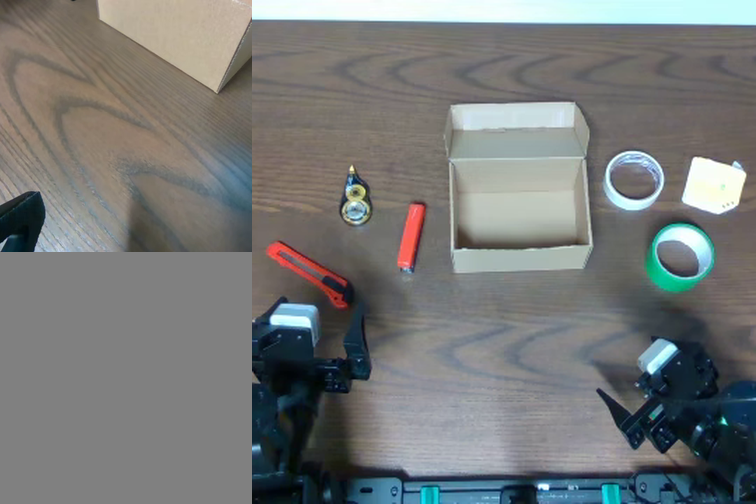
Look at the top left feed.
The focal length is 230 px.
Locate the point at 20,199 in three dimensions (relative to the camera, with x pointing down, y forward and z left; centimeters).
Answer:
(2.8, 8.9, 3.9)

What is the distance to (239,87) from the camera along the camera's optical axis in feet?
0.820

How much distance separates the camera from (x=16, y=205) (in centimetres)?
8.5

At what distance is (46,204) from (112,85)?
0.446ft

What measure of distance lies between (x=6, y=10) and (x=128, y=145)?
267 mm

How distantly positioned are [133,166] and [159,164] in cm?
2.4

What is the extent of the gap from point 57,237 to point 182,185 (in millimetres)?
106

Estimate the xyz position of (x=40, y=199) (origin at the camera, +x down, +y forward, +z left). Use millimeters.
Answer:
(31, 100, 36)

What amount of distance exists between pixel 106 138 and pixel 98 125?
17 mm

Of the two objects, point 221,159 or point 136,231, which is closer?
point 136,231

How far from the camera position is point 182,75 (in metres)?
0.261

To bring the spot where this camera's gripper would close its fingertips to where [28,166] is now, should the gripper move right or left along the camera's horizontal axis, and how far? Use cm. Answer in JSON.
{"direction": "left", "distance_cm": 9.4}

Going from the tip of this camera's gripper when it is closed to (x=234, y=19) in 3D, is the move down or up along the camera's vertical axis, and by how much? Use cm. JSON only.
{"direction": "up", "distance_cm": 12.3}

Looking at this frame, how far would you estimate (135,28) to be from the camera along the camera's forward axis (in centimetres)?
27.4

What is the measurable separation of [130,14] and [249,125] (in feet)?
0.599

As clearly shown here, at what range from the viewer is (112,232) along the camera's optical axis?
17.7cm

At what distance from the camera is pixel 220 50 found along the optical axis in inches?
8.15

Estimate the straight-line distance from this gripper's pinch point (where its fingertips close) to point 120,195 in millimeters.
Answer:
101

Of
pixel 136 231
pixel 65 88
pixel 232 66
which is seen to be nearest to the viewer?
pixel 136 231

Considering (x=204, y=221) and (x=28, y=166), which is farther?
(x=28, y=166)

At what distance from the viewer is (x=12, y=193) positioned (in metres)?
0.196

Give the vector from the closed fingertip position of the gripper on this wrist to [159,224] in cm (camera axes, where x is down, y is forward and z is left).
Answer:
(4.4, 8.4, -1.7)

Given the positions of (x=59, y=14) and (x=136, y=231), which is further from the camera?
(x=59, y=14)

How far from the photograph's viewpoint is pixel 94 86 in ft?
0.834

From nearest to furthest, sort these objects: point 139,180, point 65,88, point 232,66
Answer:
point 139,180
point 232,66
point 65,88

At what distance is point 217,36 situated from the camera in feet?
0.655

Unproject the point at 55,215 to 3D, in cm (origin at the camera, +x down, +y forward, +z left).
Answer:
(7.1, 18.6, 5.5)
